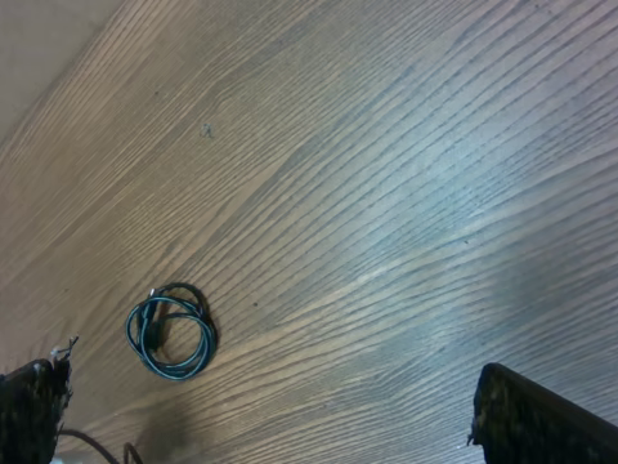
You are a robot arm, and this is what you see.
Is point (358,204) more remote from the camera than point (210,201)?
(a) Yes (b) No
(b) No
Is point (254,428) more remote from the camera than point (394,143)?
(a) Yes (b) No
(a) Yes
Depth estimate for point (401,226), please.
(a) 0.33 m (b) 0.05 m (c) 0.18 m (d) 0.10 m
(a) 0.33 m
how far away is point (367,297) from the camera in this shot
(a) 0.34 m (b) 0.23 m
(a) 0.34 m
